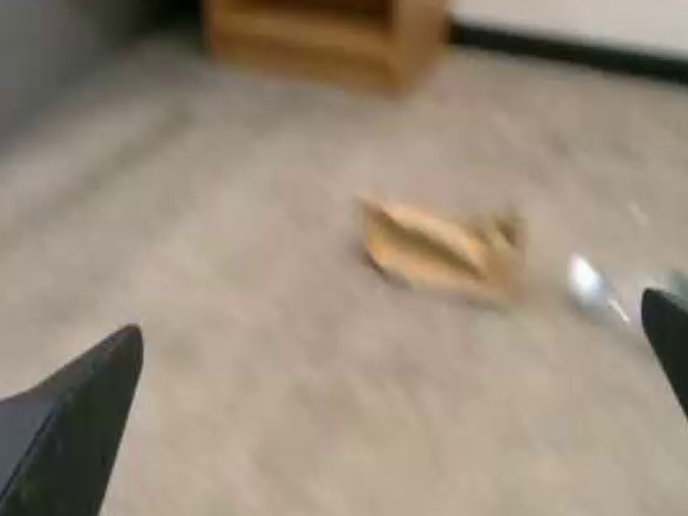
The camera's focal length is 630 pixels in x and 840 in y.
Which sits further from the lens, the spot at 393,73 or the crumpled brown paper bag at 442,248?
The spot at 393,73.
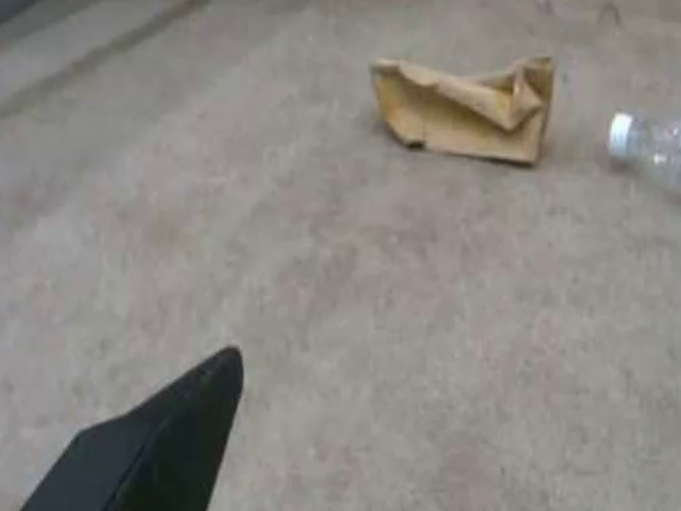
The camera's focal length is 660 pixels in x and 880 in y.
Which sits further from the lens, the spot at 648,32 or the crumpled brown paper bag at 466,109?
The spot at 648,32.
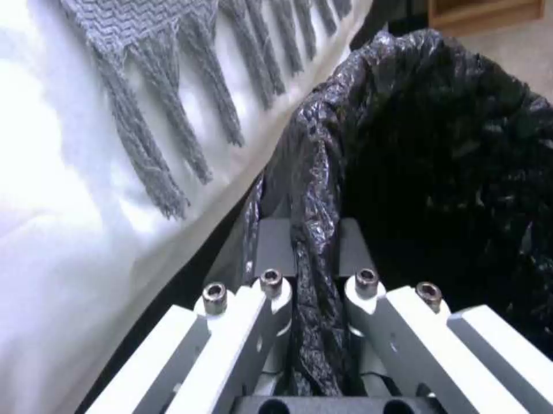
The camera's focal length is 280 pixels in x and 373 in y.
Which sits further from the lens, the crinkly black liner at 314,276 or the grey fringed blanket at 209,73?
The grey fringed blanket.
